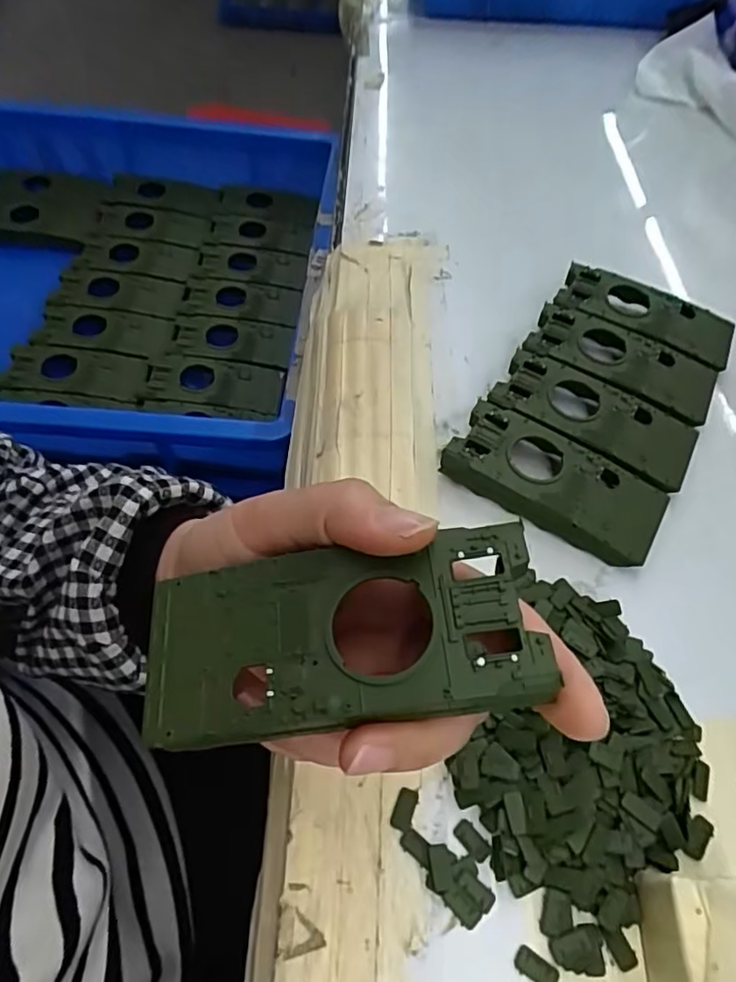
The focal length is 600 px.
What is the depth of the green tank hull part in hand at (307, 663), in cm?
16.0
